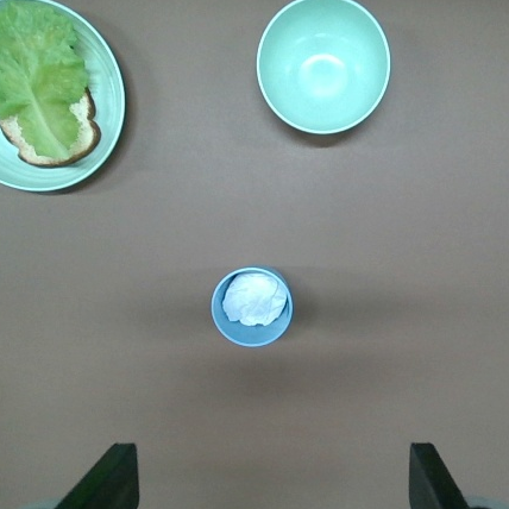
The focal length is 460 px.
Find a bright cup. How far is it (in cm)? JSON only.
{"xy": [257, 335], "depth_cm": 50.5}
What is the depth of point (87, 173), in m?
0.51
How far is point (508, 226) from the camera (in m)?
0.55
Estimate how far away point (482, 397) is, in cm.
58.0
